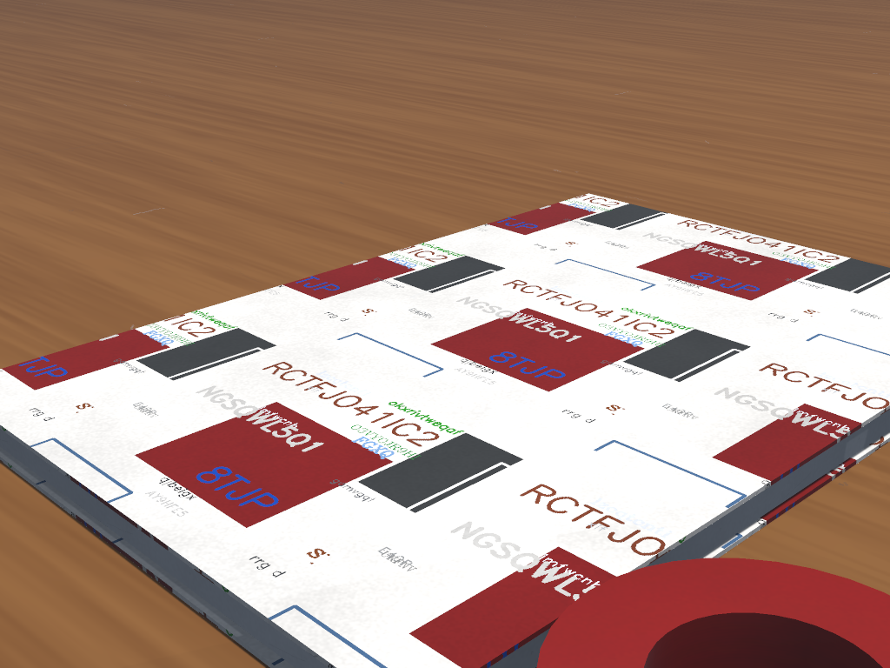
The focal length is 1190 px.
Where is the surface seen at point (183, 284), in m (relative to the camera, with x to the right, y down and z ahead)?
(-0.076, -0.014, 0.346)

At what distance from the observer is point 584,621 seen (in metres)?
0.163

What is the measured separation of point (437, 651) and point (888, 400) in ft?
0.414

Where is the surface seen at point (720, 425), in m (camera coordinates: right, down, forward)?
(0.056, 0.019, 0.239)

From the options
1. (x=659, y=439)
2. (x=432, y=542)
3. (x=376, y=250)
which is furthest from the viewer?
(x=376, y=250)

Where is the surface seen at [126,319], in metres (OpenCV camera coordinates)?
(-0.086, -0.004, 0.320)

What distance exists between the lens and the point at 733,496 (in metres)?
0.213

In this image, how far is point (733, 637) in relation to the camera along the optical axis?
166 millimetres

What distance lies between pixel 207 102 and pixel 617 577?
18.52 inches

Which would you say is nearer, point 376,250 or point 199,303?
point 199,303

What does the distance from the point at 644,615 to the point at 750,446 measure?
0.076 meters

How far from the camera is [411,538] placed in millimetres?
201

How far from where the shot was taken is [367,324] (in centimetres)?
29.1

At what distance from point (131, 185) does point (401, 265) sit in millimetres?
161

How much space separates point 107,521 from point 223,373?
53 millimetres

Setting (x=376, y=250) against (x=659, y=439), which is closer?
(x=659, y=439)

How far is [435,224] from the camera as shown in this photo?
0.399 metres

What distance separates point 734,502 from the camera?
211mm

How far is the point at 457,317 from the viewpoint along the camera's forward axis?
29.5 cm

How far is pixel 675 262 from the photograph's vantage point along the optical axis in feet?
1.094

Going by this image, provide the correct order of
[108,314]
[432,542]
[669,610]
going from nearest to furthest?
1. [669,610]
2. [432,542]
3. [108,314]

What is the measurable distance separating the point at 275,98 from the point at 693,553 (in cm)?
44.3

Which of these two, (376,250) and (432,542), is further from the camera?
(376,250)
